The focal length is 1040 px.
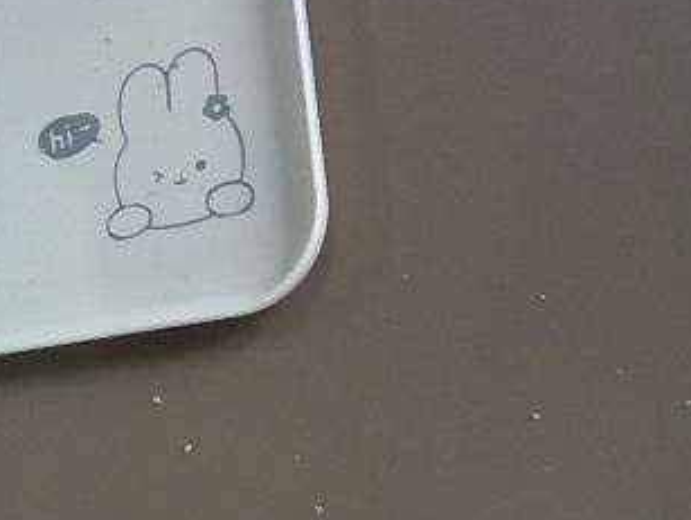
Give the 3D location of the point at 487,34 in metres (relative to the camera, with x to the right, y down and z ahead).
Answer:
(0.043, -0.070, 0.327)

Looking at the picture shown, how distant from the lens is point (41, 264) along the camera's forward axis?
379mm

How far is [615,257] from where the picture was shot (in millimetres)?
304

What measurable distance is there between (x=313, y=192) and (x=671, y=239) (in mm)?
105

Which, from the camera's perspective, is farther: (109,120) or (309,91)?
(109,120)

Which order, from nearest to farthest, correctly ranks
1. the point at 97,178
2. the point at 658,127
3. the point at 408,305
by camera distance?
the point at 658,127 < the point at 408,305 < the point at 97,178

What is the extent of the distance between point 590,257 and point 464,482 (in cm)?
7.5

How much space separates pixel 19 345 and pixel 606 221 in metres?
0.206

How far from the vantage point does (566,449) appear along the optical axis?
303 mm

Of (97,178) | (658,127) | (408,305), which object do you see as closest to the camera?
(658,127)

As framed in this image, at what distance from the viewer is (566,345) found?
1.005 feet

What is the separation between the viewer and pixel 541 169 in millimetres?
315

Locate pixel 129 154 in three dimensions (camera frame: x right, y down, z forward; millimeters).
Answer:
(-78, -38, 370)

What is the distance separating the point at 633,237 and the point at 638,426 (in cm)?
5.3

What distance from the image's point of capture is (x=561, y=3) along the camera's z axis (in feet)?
1.047

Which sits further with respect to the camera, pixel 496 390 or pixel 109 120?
pixel 109 120

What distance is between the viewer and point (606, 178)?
0.308 metres

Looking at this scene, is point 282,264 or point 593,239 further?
point 282,264

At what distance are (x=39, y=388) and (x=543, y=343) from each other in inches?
7.22

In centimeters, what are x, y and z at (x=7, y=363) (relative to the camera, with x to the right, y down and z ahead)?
(-12.7, 3.9, 38.2)

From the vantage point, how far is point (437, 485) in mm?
315

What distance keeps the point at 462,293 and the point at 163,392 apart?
110 mm

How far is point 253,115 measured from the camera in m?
0.353
